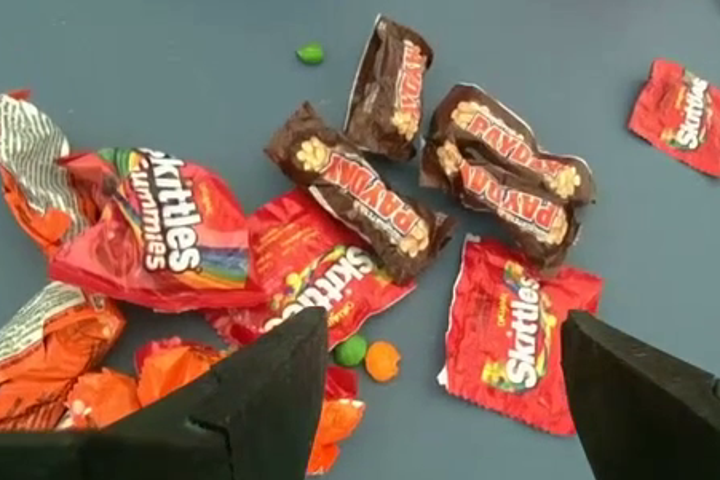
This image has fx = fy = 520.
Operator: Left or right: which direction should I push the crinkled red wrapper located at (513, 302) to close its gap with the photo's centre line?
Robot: Left.
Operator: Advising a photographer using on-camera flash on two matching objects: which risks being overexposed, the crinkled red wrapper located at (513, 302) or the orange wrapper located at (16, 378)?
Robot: The orange wrapper.
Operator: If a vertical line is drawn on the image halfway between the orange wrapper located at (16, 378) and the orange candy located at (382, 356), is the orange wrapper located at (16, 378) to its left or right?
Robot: Left.
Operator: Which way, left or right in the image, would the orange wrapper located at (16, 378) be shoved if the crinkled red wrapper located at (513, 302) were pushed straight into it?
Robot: Left.
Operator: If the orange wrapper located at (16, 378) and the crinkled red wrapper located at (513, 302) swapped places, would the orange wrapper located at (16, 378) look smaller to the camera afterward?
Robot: Yes.
